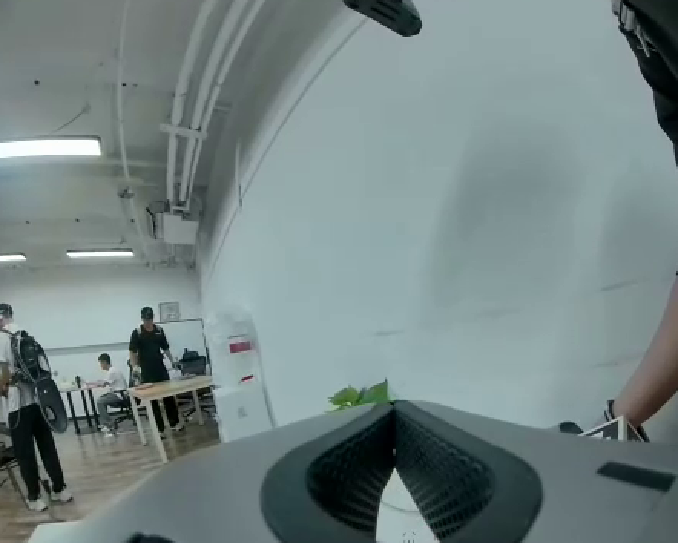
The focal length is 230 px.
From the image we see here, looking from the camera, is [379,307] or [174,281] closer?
[379,307]

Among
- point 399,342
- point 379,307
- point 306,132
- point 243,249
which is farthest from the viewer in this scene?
point 243,249

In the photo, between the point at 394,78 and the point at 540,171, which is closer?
the point at 540,171

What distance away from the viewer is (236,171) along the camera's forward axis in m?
1.83

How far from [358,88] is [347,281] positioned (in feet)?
2.05

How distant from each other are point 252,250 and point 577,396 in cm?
157.4

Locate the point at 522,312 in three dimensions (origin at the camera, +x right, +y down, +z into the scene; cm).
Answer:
(29.2, 6.3, 29.6)

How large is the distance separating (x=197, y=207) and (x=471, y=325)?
145.79 inches

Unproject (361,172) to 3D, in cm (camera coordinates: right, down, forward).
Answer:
(5.6, -27.9, 63.0)

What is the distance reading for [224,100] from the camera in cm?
197.0

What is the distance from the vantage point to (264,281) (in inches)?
49.50

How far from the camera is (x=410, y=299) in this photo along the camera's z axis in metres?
0.49

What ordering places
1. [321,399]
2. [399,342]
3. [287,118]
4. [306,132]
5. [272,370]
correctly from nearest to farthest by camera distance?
[399,342]
[321,399]
[306,132]
[287,118]
[272,370]

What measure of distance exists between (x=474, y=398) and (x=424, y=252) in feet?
1.03

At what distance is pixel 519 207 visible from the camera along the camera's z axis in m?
0.30

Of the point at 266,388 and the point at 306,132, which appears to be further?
the point at 266,388

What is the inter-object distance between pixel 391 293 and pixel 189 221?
341.7cm

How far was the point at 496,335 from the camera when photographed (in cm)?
32.9

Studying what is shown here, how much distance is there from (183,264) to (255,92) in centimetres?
422.2

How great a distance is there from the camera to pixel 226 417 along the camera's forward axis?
1.16 m

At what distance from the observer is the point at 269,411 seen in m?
1.28

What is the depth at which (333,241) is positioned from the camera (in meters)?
0.73

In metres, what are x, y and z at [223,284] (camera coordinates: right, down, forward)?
(-1.213, 0.122, 2.382)
